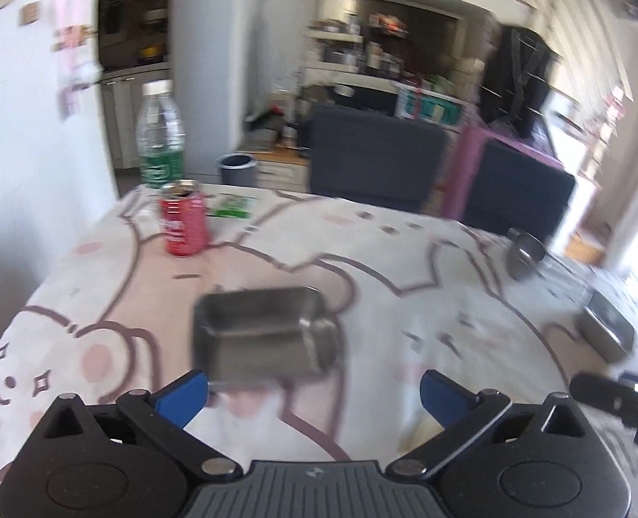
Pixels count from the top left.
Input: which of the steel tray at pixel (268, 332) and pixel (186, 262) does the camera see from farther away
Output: Pixel (186, 262).
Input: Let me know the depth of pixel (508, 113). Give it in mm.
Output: 1577 millimeters.
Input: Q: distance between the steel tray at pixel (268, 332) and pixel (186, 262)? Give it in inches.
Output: 6.5 inches.
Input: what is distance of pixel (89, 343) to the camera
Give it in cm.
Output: 29.6 centimeters.
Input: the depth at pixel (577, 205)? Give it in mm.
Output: 1876 millimeters.
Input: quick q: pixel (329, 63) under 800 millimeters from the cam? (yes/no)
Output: No.
